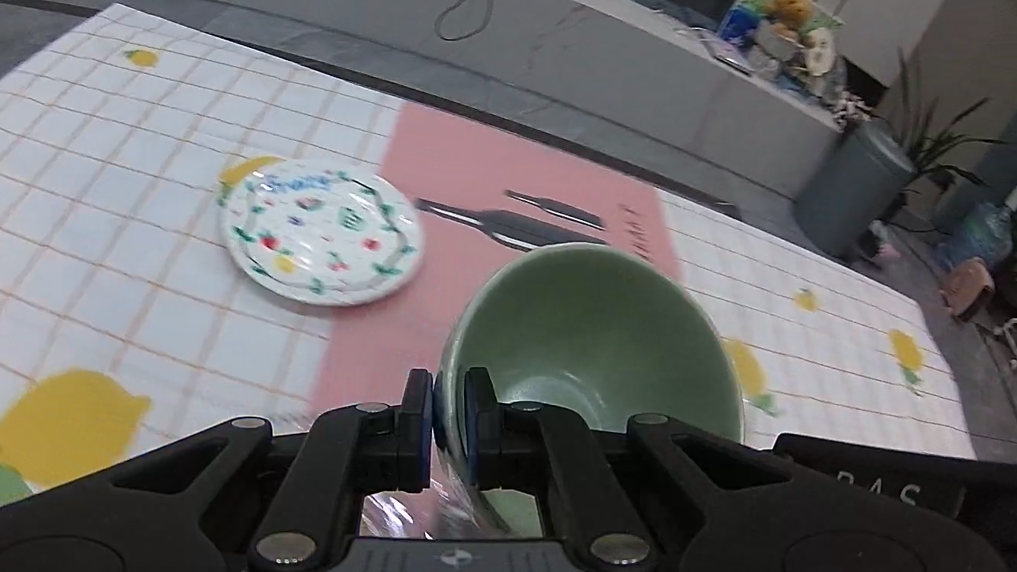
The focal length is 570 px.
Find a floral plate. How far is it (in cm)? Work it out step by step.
Pixel: (321, 241)
Edge pixels: (220, 232), (423, 232)
Apparent size = 423 - 220 = 203 px
Physical size ≈ 15.2 cm
Depth = focal length · physical size / apparent size = 570 · 15.2 / 203 = 42.7 cm
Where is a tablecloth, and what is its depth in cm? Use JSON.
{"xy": [95, 225], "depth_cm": 35.6}
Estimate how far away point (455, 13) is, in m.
1.427
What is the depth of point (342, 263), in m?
0.401
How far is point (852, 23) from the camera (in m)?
1.476
